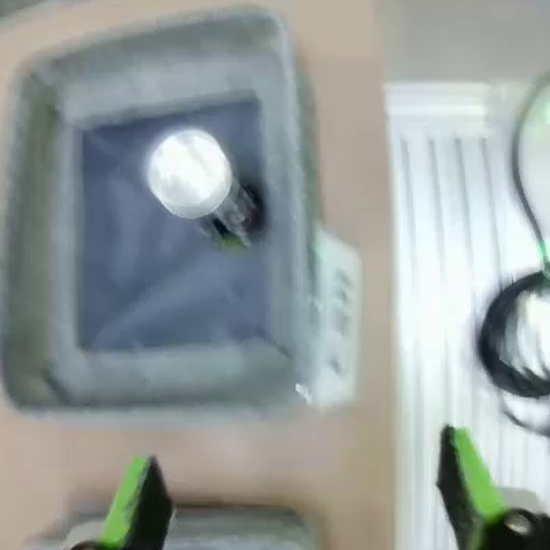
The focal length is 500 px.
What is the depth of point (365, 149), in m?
0.37
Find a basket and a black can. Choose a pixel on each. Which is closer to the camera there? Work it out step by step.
Basket: at (43, 249), depth ≈ 37.8 cm
Black can: at (194, 179), depth ≈ 26.6 cm
Comparison: 26.6 < 37.8
Closer to the camera: black can
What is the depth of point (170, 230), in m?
0.38
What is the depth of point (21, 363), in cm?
34.1
